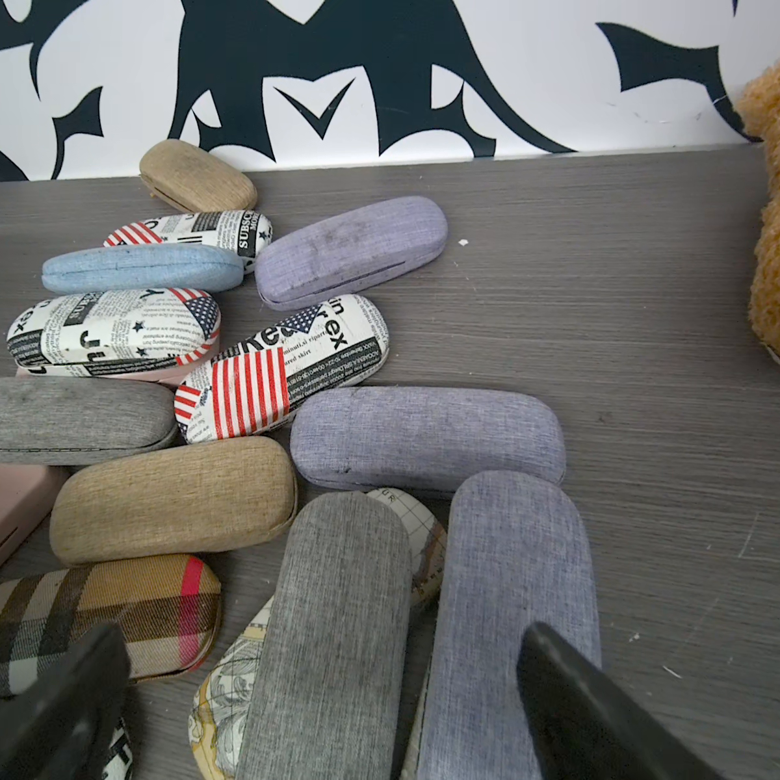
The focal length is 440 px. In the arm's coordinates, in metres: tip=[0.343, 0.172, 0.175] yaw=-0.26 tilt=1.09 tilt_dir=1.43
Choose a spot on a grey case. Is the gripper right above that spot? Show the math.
Grey case: pixel (334, 608)
Where the gripper would land: (383, 677)
Gap right in the picture ~ -0.017 m
Gap up in the picture ~ 0.021 m
Picture right, in the arm's axes = (cos(yaw), sin(yaw)) = (cos(-0.26), sin(-0.26)) = (0.966, -0.257)
Picture up, in the arm's axes = (-sin(yaw), cos(yaw)) = (0.257, 0.966)
Move = gap right * picture right + gap up * picture up = -0.017 * (0.966, -0.257) + 0.021 * (0.257, 0.966) = (-0.011, 0.025) m
Target = tip + move = (0.343, 0.172) + (-0.011, 0.025) = (0.332, 0.197) m
Length of the move = sqrt((-0.011)**2 + 0.025**2) = 0.027 m
Lined up (within 0.02 m)? 0.027 >= 0.02, so no
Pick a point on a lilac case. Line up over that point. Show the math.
Lilac case: pixel (510, 608)
Where the gripper would land: (383, 677)
Gap right in the picture ~ 0.052 m
Gap up in the picture ~ 0.020 m
Picture right, in the arm's axes = (cos(yaw), sin(yaw)) = (cos(-0.26), sin(-0.26)) = (0.966, -0.257)
Picture up, in the arm's axes = (-sin(yaw), cos(yaw)) = (0.257, 0.966)
Move = gap right * picture right + gap up * picture up = 0.052 * (0.966, -0.257) + 0.020 * (0.257, 0.966) = (0.055, 0.006) m
Target = tip + move = (0.343, 0.172) + (0.055, 0.006) = (0.398, 0.178) m
Length of the move = sqrt(0.055**2 + 0.006**2) = 0.055 m
Lined up already (within 0.02 m)? 0.055 >= 0.02, so no
